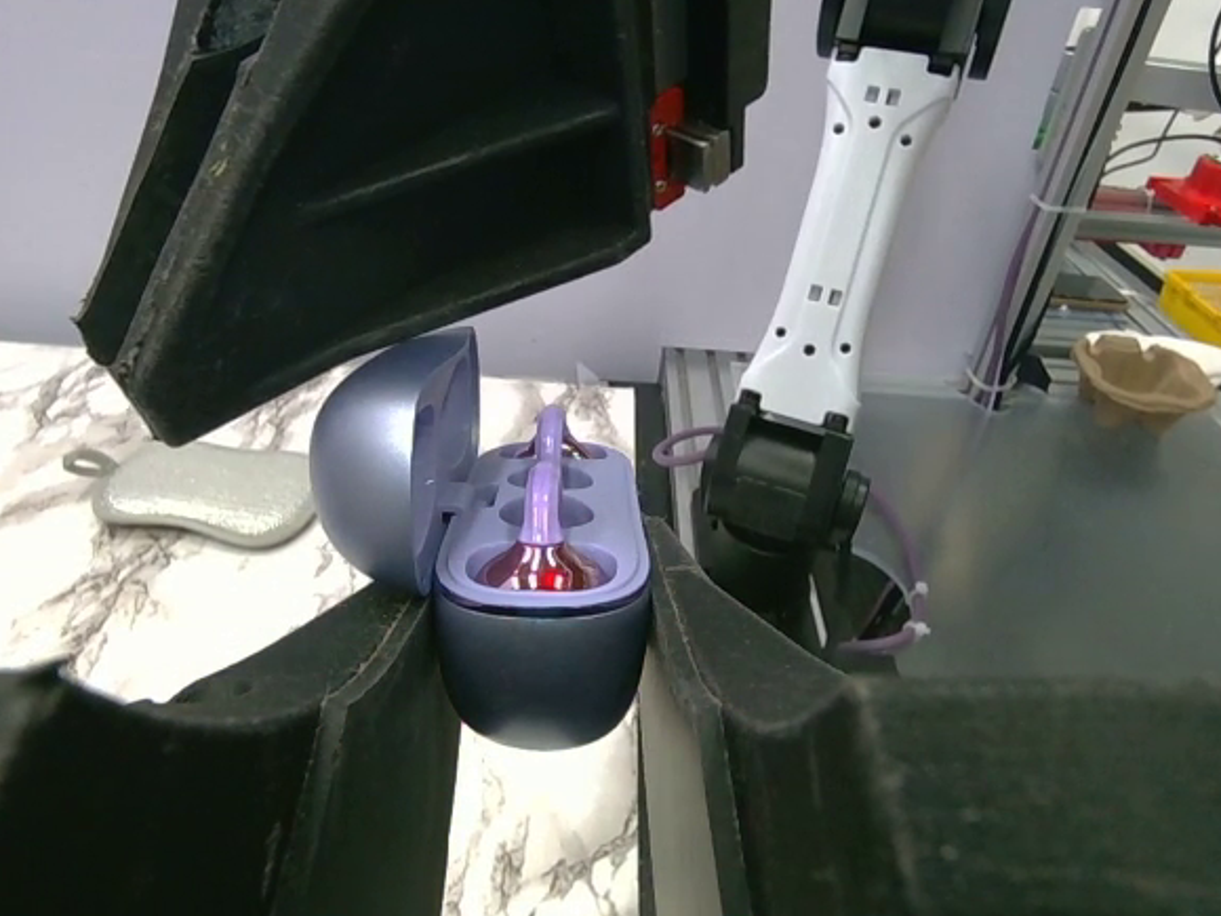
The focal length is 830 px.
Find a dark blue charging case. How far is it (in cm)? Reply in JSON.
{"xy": [417, 508], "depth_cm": 9.4}
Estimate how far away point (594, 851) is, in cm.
39.6
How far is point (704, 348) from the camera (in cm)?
78.0
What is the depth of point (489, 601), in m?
0.093
